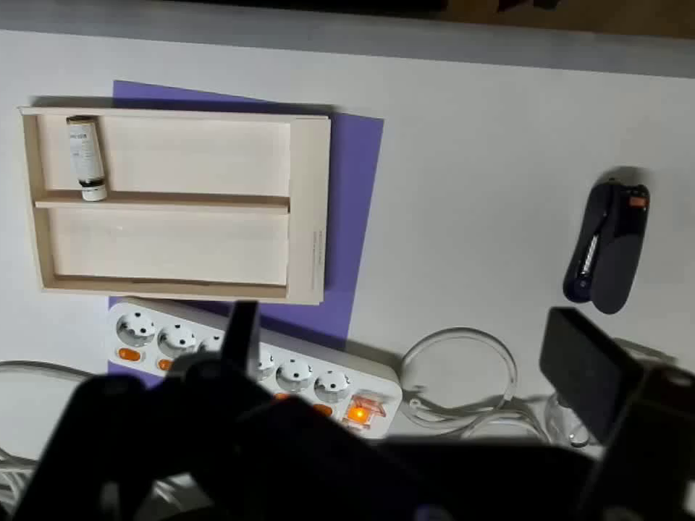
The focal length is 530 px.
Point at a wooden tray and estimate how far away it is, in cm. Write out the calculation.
Location: (308, 216)
Endpoints: (29, 192), (327, 208)
Apparent size = sqrt((327 - 29)**2 + (208 - 192)**2) = 298 px
Actual size ~ 28.9 cm
Depth = focal length * actual size / apparent size = 530 * 28.9 / 298 = 51.4 cm
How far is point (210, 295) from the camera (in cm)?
54.6
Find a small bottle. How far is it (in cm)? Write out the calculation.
Location: (87, 148)
Endpoints: (80, 115), (93, 202)
Apparent size = sqrt((93 - 80)**2 + (202 - 115)**2) = 88 px
Actual size ~ 8.2 cm
Depth = focal length * actual size / apparent size = 530 * 8.2 / 88 = 49.4 cm
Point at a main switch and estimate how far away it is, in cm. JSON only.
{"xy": [360, 414], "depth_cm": 56.9}
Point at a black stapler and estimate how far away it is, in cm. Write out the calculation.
Location: (614, 246)
Endpoints: (592, 302), (626, 185)
Apparent size = sqrt((626 - 592)**2 + (302 - 185)**2) = 122 px
Actual size ~ 11.9 cm
Depth = focal length * actual size / apparent size = 530 * 11.9 / 122 = 51.7 cm
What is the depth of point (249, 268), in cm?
55.4
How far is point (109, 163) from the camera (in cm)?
51.7
